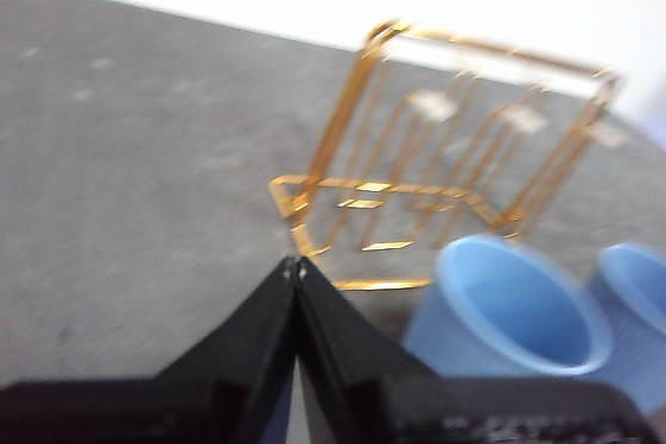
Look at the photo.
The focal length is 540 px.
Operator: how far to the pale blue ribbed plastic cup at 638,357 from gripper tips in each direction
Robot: Head 19.4 centimeters right, 13.7 centimeters down and 13.3 centimeters forward.
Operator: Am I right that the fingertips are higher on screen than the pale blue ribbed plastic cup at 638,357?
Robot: Yes.
